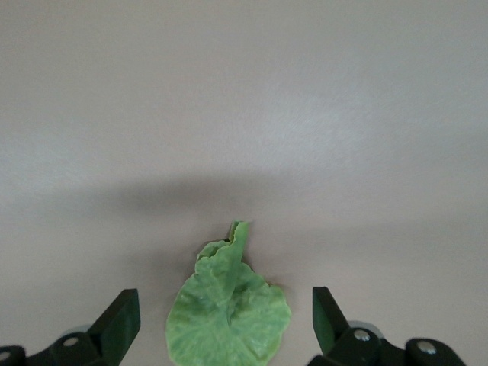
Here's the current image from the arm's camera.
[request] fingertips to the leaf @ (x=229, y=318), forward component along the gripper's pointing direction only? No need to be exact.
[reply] 96 millimeters.
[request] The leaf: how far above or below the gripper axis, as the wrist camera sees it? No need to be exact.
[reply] Down by 74 millimeters.
